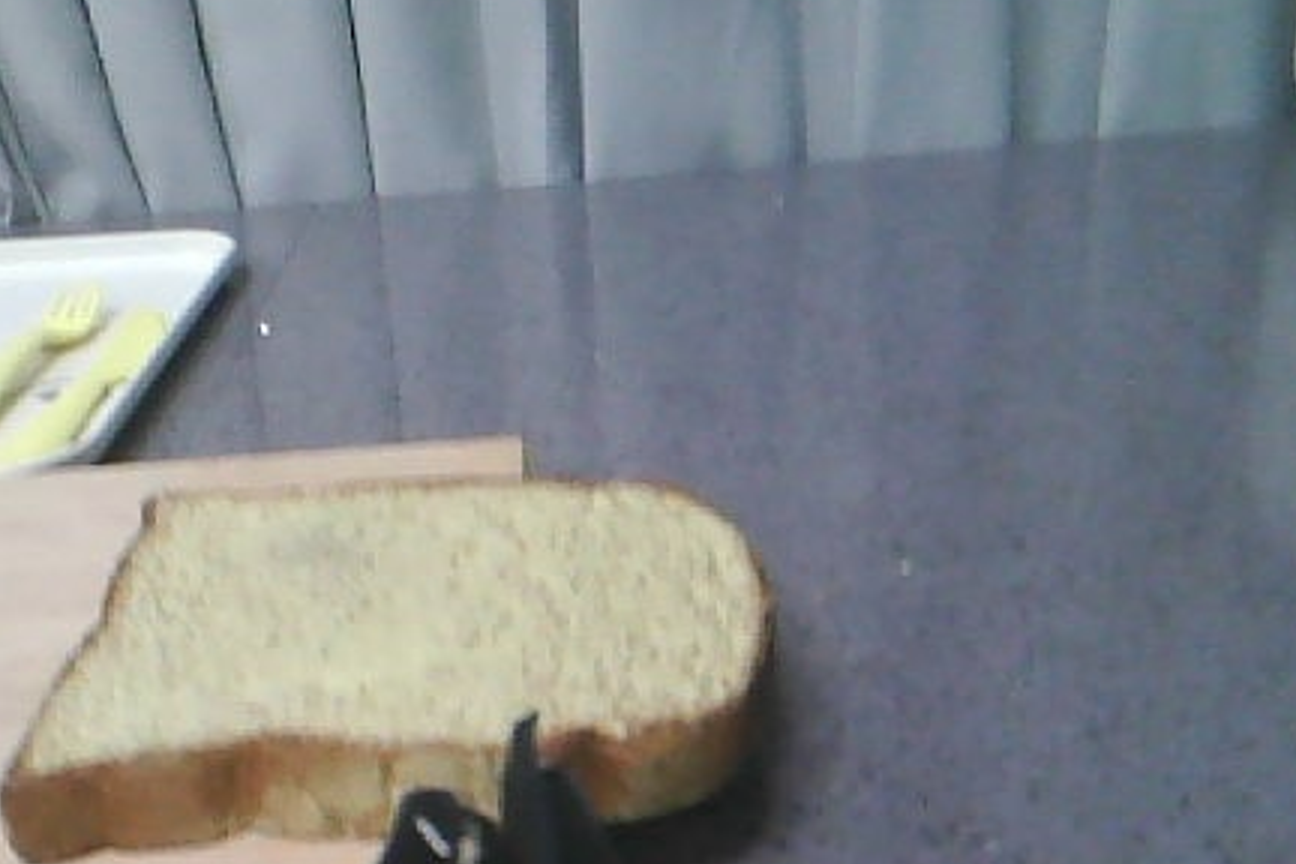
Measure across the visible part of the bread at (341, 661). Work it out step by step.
Physical size ≈ 14.0 cm
Edge pixels: (52, 684), (770, 629)
Size in pixels = sqrt((770 - 52)^2 + (684 - 629)^2) = 720 px
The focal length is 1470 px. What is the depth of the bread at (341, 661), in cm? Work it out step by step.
Distance from the camera = focal length * physical size / size in pixels = 1470 * 14.0 / 720 = 28.6 cm
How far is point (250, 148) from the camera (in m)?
0.764
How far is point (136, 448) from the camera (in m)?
0.489
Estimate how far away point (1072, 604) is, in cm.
34.5
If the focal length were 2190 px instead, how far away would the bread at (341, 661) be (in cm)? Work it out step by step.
Distance from the camera = focal length * physical size / size in pixels = 2190 * 14.0 / 720 = 42.6 cm
